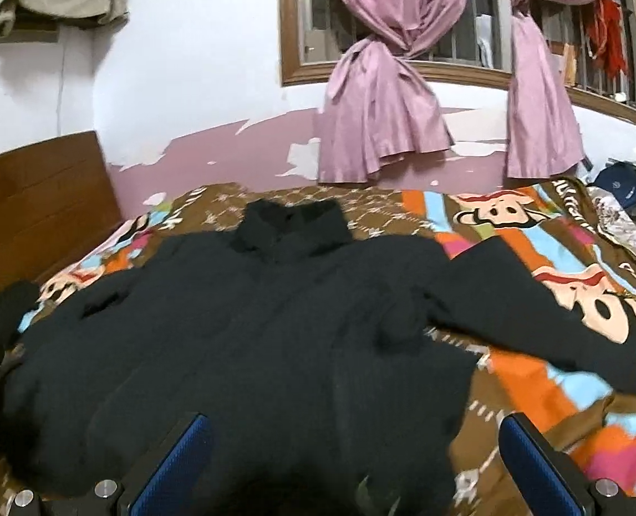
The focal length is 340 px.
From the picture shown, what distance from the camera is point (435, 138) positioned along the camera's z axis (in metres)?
1.160

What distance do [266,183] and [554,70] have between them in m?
1.292

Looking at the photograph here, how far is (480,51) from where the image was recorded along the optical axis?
1125 millimetres

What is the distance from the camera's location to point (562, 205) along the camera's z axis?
0.950 meters

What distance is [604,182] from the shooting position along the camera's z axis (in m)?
1.021

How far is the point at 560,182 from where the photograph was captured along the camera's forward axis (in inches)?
40.93

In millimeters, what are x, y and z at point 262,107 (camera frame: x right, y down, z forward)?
(-228, -604, 1250)

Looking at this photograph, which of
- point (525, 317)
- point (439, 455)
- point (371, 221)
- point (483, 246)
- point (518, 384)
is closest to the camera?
point (439, 455)

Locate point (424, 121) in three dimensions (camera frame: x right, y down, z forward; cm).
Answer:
(37.1, -51.6, 114.1)

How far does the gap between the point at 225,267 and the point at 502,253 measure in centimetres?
41.6

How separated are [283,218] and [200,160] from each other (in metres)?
0.872

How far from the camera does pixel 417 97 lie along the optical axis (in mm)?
1137

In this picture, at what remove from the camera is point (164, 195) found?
1420mm

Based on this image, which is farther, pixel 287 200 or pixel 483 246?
pixel 287 200

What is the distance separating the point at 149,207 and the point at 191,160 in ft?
1.001

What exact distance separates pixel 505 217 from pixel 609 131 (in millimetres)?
869

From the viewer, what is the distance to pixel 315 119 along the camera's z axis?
125.5 cm

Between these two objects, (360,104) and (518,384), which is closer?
(518,384)

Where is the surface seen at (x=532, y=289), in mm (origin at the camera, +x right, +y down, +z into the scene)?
(279, 33, 383)

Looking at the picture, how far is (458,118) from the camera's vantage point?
1177mm

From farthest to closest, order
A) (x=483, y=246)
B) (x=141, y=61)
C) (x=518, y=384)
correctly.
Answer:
(x=141, y=61) > (x=483, y=246) > (x=518, y=384)

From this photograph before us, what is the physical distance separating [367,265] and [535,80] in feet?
3.883

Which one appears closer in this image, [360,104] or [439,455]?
[439,455]
